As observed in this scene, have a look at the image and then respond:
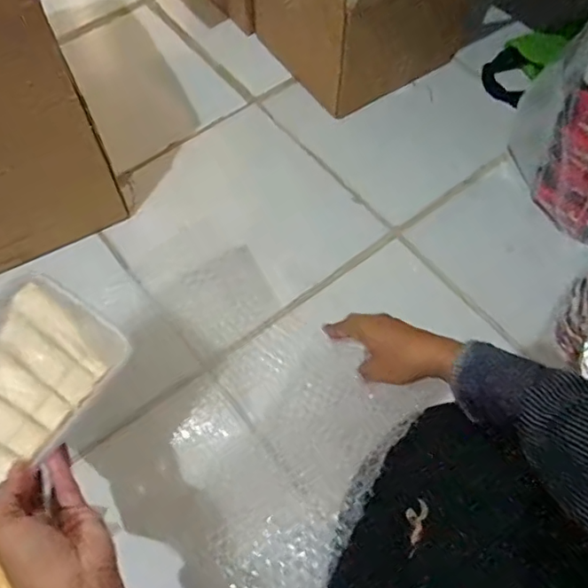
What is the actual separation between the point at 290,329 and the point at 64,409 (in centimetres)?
30.2

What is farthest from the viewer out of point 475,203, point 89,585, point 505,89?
point 505,89

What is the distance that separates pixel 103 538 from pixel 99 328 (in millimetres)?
162

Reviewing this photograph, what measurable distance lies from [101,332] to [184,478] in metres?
0.23

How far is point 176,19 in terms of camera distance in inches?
38.42

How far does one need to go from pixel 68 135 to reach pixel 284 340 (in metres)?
0.33

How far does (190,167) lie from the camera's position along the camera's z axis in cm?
81.9

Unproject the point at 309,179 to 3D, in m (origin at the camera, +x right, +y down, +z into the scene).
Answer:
(0.023, -0.163, 0.804)

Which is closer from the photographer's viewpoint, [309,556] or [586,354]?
[309,556]

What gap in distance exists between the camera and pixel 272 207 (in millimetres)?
824

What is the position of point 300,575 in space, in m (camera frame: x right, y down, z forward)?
(0.005, 0.245, 0.466)

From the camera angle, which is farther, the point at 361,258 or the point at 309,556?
the point at 361,258

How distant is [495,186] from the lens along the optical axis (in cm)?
76.8

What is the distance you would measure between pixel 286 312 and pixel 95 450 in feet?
0.89

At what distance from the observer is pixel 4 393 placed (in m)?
0.42

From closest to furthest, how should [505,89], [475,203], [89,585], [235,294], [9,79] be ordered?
[89,585] < [9,79] < [235,294] < [475,203] < [505,89]

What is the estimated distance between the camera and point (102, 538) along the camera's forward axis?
382 millimetres

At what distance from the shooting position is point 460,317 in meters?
0.68

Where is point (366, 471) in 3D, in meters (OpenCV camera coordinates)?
(0.063, 0.155, 0.471)

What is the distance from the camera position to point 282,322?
0.68m

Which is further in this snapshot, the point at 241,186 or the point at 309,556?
the point at 241,186

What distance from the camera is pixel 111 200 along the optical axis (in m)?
0.71

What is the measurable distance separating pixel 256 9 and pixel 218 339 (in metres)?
0.55
